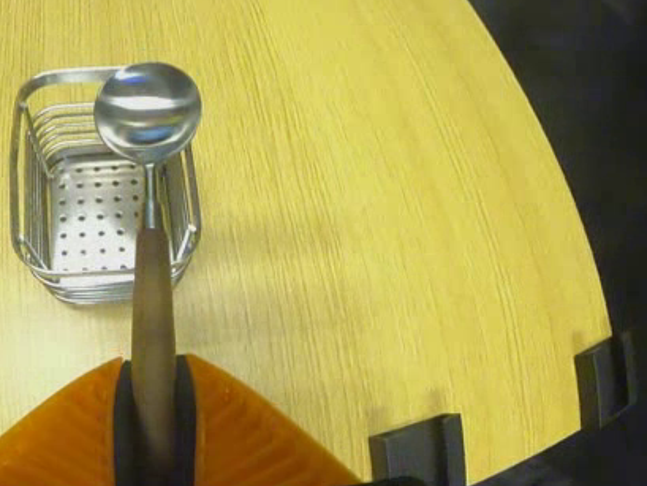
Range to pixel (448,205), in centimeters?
roughly 35.5 cm
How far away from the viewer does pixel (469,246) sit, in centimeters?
roughly 34.8 cm
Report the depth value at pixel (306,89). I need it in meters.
roughly 0.346 m
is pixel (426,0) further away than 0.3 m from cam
yes
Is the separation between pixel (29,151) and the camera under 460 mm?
yes
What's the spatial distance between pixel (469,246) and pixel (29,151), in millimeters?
roughly 286 mm
